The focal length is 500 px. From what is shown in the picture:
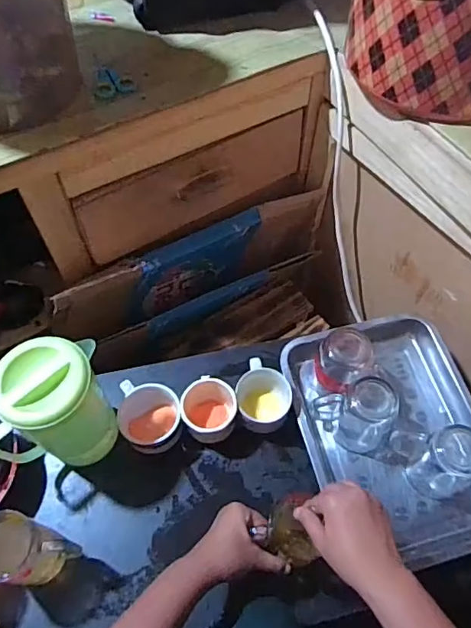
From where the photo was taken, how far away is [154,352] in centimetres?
94.5

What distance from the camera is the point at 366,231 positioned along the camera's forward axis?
92.0 centimetres

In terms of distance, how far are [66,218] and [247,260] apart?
0.427 metres

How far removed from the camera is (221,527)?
57.6 cm

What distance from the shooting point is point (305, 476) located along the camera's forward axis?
725 mm

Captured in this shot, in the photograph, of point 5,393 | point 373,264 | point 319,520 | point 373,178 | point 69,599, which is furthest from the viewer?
point 373,264

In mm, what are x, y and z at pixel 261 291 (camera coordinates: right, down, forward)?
(53, -47, 996)

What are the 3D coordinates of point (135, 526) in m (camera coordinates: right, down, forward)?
(-0.135, 0.290, 0.703)

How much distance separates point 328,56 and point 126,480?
70.2cm

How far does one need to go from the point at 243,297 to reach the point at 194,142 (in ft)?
1.069

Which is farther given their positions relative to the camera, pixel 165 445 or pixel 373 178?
pixel 373 178

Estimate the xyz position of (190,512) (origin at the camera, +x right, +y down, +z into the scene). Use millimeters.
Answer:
(-61, 275, 707)

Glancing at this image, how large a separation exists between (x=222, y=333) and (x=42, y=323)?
322 millimetres

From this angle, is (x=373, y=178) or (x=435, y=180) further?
(x=373, y=178)

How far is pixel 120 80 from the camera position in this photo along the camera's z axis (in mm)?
702

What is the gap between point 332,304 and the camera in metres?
1.149

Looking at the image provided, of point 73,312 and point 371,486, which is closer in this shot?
point 371,486

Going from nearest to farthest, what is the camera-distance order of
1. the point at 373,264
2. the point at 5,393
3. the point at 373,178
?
the point at 5,393 < the point at 373,178 < the point at 373,264

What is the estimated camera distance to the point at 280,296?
1019 mm

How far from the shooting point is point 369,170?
821 millimetres

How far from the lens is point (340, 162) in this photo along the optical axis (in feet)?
2.797

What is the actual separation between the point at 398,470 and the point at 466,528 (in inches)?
4.51

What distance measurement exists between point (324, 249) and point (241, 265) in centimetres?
19.2
